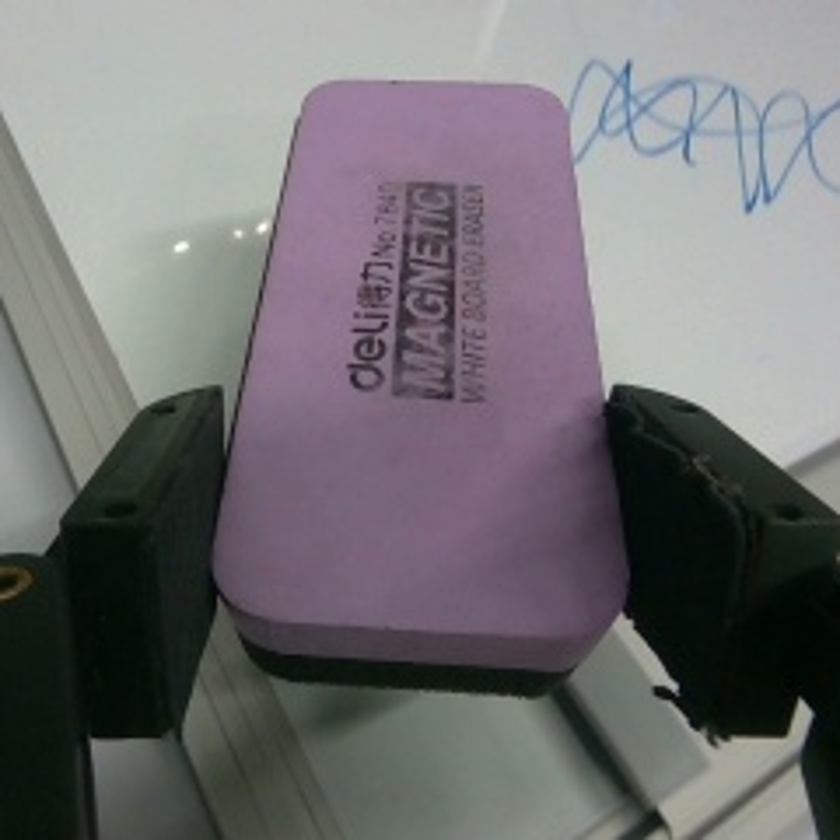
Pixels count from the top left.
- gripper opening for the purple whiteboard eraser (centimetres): 4.5
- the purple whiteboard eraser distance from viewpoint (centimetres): 8.5
